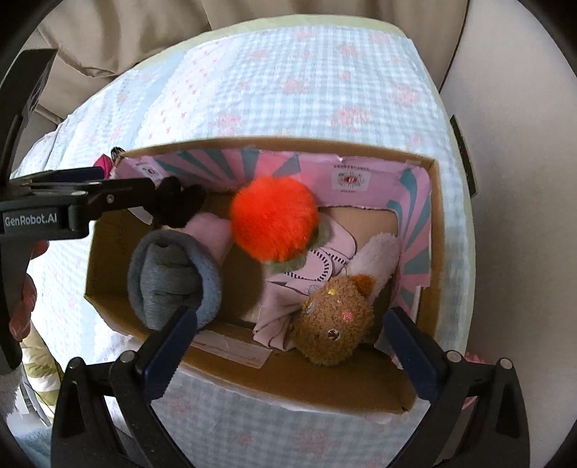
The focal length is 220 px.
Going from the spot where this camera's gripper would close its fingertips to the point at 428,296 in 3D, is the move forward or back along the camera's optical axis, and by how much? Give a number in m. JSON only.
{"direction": "back", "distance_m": 0.023}

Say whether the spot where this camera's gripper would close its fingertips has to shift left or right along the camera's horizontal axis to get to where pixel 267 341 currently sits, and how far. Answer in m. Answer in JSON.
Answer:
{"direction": "left", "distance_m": 0.020}

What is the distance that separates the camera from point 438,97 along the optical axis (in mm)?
239

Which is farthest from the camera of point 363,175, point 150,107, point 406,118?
point 150,107

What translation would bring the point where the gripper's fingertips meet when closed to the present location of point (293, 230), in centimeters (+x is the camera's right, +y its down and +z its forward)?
(0.1, -4.5, 2.9)

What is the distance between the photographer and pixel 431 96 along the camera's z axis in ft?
0.760

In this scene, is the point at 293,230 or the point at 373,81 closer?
the point at 293,230

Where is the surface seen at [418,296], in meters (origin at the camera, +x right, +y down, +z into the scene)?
(0.077, 0.033, 0.116)

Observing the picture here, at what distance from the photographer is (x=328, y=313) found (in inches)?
5.64

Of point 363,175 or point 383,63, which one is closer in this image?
point 363,175

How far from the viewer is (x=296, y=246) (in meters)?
0.162

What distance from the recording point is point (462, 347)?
0.518 ft

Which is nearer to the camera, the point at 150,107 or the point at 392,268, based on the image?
the point at 392,268

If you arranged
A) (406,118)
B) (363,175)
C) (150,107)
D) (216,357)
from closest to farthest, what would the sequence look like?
(216,357) → (363,175) → (406,118) → (150,107)

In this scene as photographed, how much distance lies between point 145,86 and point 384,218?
628mm

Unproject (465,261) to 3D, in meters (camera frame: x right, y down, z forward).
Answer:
(0.173, 0.020, 0.171)

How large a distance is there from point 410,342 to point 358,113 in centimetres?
26.6

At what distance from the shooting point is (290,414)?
0.180m

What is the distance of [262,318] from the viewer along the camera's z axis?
6.92 inches

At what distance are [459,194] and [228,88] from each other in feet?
1.224

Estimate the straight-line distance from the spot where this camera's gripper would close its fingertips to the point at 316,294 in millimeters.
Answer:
35

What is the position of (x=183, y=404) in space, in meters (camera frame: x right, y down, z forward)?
(-0.135, 0.204, 0.198)

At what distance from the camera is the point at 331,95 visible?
256 mm

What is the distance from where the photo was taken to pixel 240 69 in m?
0.307

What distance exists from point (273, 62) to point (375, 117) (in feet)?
0.711

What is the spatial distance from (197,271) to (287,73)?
32.3 cm

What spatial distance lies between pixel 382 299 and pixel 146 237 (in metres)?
0.210
